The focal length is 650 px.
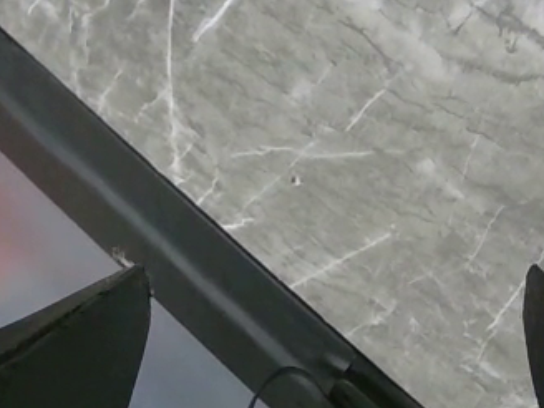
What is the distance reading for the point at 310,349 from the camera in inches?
14.81

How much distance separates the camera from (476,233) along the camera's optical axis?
0.838 ft

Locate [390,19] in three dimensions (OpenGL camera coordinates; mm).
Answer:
(44, 68, -237)

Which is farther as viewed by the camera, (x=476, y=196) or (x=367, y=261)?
(x=367, y=261)

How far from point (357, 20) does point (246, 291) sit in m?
0.20

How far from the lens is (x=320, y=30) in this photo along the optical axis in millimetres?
264

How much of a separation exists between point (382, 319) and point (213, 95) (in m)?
0.14

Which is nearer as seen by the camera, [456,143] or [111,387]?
[111,387]

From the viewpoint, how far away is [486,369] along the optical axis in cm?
28.8

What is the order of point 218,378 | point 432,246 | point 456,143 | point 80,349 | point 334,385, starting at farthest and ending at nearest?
point 218,378 → point 334,385 → point 432,246 → point 456,143 → point 80,349

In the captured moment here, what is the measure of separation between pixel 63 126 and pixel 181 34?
16.2 cm

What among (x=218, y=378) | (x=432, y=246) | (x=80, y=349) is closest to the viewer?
(x=80, y=349)

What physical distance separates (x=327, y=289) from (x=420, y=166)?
0.349 feet

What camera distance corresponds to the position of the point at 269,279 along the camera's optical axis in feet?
1.23

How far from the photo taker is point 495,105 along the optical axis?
223mm

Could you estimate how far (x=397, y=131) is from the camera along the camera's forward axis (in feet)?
0.85

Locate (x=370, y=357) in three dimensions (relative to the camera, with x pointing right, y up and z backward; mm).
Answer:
(53, -82, -344)

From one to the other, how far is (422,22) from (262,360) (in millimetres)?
257

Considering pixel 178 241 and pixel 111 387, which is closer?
pixel 111 387

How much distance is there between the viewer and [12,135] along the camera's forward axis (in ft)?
1.68

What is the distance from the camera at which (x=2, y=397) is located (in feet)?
0.31

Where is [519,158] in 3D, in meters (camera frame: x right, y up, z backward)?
(0.089, 0.016, -0.226)
